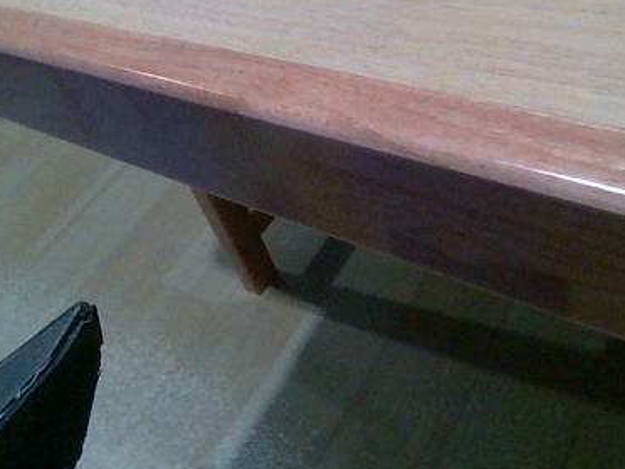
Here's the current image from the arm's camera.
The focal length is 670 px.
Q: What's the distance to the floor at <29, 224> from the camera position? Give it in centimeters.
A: 125.8 centimetres
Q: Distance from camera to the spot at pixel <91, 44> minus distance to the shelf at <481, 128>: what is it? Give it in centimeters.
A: 6.3 centimetres
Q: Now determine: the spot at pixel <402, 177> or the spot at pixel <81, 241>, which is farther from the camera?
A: the spot at pixel <81, 241>
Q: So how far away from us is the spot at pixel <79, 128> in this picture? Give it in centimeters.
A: 22.9 centimetres
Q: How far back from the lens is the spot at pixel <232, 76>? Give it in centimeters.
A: 17.4 centimetres
